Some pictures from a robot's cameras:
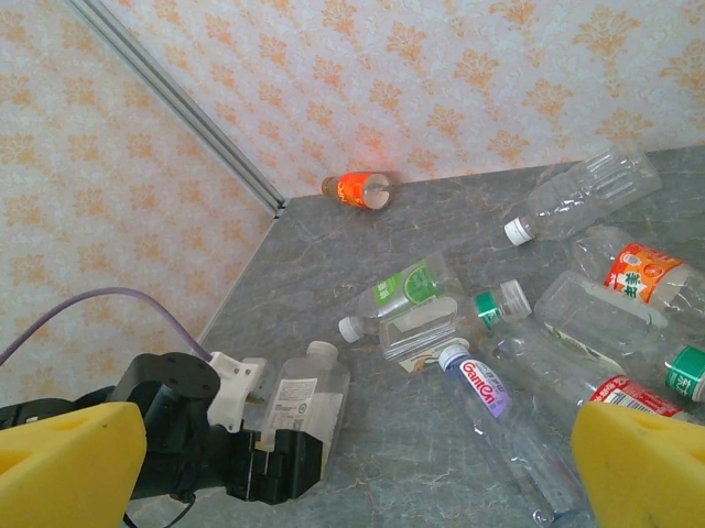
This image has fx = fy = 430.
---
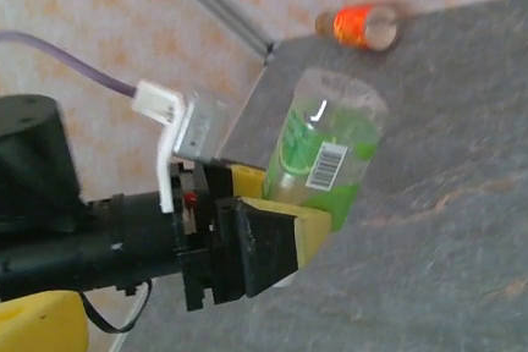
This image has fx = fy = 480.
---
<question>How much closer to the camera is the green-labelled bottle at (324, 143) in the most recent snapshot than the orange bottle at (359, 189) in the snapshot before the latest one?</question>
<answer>40.2 centimetres</answer>
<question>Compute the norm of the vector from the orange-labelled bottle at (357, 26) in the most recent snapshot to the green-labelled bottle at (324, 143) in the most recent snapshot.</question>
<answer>38.1 centimetres</answer>
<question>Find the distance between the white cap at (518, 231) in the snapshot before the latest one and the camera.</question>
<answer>50.9 centimetres</answer>
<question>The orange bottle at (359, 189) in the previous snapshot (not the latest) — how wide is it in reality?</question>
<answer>5.8 centimetres</answer>
